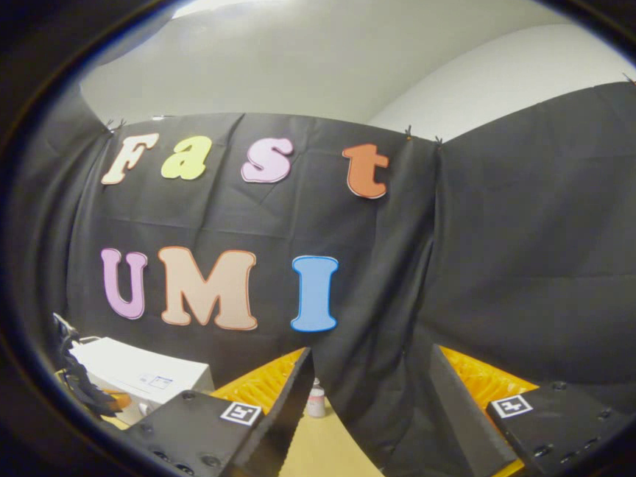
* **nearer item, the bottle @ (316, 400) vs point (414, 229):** the bottle @ (316, 400)
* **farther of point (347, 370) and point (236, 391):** point (347, 370)
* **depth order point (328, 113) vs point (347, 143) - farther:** point (328, 113)
